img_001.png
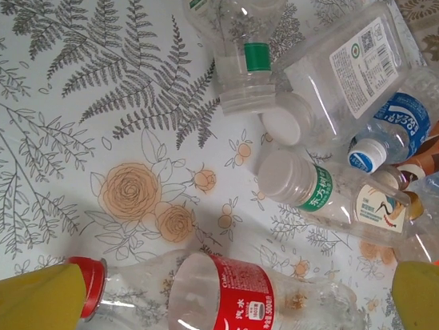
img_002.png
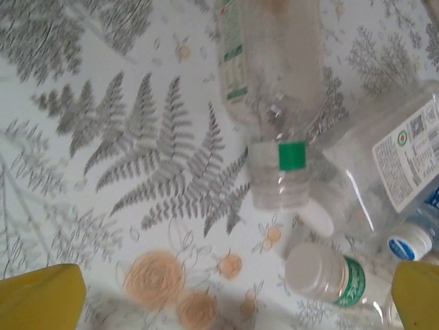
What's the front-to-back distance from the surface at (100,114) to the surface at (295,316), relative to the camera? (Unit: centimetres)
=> 6.6
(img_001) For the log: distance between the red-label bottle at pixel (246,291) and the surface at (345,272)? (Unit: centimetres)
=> 19.3
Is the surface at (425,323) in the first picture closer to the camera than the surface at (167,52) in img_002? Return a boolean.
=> true
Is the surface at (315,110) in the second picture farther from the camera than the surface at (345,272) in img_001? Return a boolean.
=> false
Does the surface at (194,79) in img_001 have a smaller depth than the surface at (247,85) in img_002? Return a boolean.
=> false
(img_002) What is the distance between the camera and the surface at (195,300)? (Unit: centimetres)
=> 22.8
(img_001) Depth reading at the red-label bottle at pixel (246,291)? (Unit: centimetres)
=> 19.5
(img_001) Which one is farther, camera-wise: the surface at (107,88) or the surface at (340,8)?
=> surface at (340,8)
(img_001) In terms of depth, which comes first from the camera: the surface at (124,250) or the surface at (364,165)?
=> surface at (124,250)
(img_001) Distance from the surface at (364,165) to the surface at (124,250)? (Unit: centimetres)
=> 22.9
